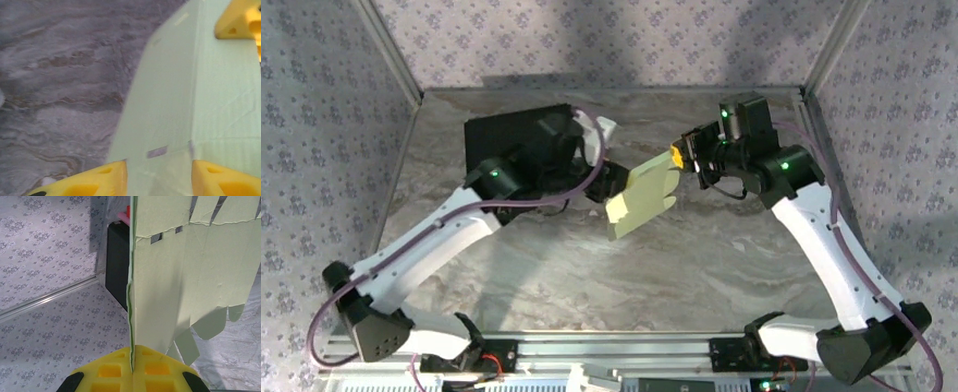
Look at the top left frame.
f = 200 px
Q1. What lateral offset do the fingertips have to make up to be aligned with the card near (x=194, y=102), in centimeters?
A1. Right by 2.0 cm

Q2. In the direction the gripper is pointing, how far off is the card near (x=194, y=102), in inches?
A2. About 1.3 in

